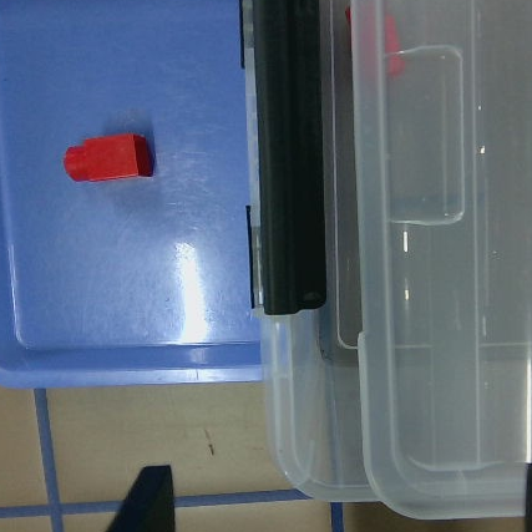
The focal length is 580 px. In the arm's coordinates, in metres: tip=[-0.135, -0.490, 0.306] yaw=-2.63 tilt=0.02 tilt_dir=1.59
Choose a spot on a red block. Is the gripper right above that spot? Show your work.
Red block: pixel (110, 157)
Going straight down, the gripper lands at: (327, 288)
Gap right in the image ≈ -0.159 m
Gap up in the image ≈ 0.103 m
Image right, in the arm's axes = (cos(yaw), sin(yaw)) = (cos(-2.63), sin(-2.63)) = (-0.872, -0.490)
Image up, in the arm's axes = (-sin(yaw), cos(yaw)) = (0.490, -0.872)
Move = gap right × image right + gap up × image up = -0.159 × (-0.872, -0.490) + 0.103 × (0.490, -0.872) = (0.189, -0.012) m
Target = tip + move = (-0.135, -0.490) + (0.189, -0.012) = (0.054, -0.502) m
Length of the move = √(0.189² + (-0.012)²) = 0.189 m
Lined up (within 0.02 m)? 0.189 ≥ 0.02, so no
